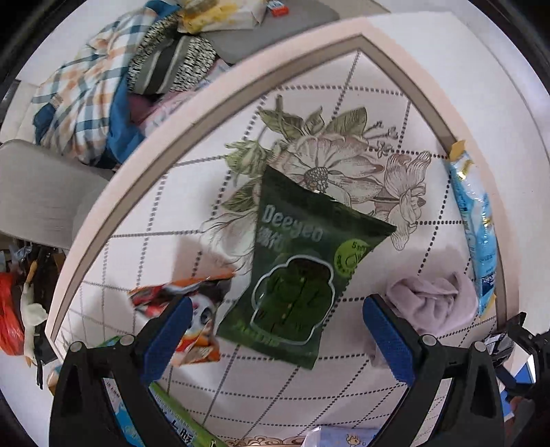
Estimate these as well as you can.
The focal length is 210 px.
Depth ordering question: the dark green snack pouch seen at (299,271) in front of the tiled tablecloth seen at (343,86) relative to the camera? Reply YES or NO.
YES
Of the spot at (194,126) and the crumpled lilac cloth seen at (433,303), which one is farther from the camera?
spot at (194,126)
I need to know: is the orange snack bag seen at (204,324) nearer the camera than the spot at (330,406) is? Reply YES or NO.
YES
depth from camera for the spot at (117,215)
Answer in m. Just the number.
0.167
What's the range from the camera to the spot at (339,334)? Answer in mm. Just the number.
153
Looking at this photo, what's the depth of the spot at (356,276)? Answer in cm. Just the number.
14.8
